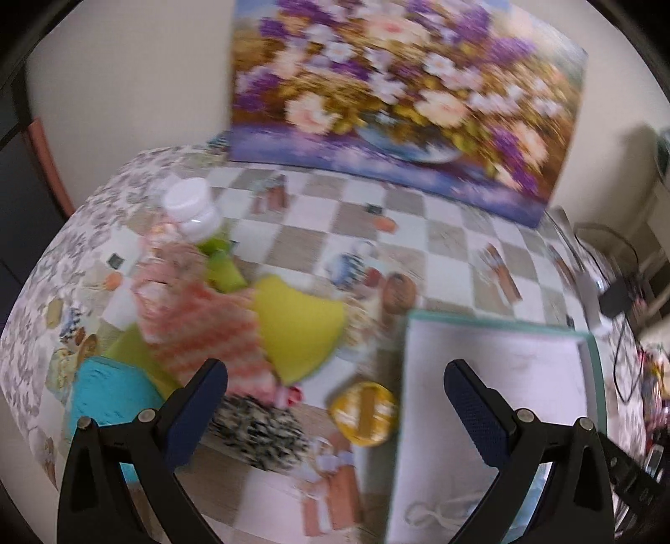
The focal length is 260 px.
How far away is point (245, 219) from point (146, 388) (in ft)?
0.844

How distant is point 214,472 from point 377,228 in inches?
12.77

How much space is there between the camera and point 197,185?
0.671 ft

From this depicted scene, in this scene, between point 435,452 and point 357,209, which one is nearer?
point 435,452

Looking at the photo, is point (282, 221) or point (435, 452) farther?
point (282, 221)

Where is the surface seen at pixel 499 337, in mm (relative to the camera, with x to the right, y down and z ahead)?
(180, 54, 236)

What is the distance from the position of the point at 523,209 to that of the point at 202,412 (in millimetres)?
501

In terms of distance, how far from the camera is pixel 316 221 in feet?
1.064

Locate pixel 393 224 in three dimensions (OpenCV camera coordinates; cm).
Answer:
(7.9, -8.4, 32.8)

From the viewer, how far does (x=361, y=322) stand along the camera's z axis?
248mm

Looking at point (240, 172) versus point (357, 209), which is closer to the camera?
point (357, 209)

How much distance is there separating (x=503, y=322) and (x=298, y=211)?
287 mm

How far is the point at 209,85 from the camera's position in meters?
0.365

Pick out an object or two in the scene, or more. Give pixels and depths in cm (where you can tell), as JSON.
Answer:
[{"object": "flower painting", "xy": [398, 84], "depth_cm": 28.0}, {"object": "round yellow tin", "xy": [363, 412], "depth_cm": 18.4}, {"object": "pink-and-white striped knitted cloth", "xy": [210, 331], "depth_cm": 17.8}, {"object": "white-capped clear bottle", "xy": [191, 209]}]

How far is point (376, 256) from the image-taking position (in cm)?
29.6

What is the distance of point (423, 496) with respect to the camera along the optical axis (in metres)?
0.152

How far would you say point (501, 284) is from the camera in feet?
0.921

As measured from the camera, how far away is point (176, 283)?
7.08 inches
